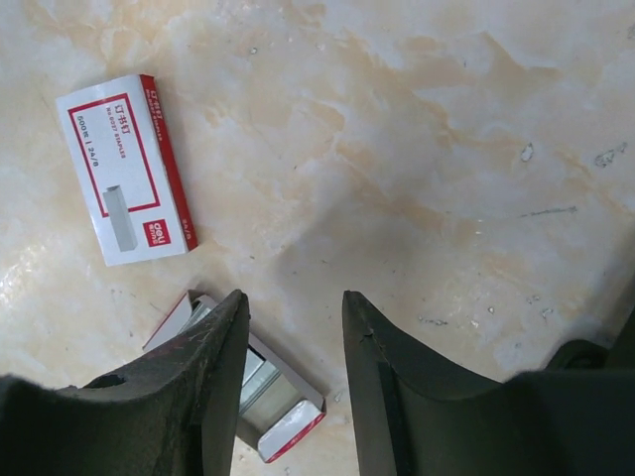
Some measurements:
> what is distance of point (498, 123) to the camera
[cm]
14.6cm
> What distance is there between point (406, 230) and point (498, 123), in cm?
4.8cm
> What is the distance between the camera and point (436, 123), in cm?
14.9cm
